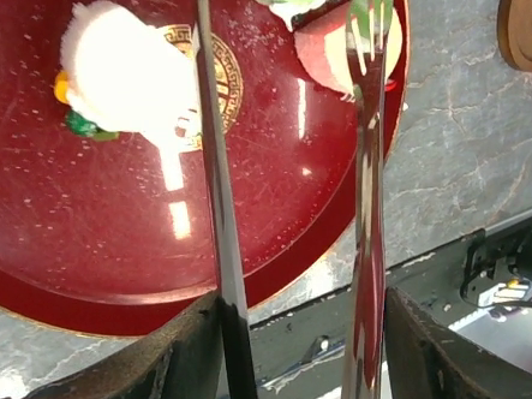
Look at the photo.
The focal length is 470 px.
Prompt: To approach the white pastry near (129,67), should a gripper at the image's centre head right or left in the picture?
Response: left

Prompt: A person facing toward the camera: which side of the pink swirl roll near (333,53) is the white pastry near (129,67) on for them, right or left?
Response: right

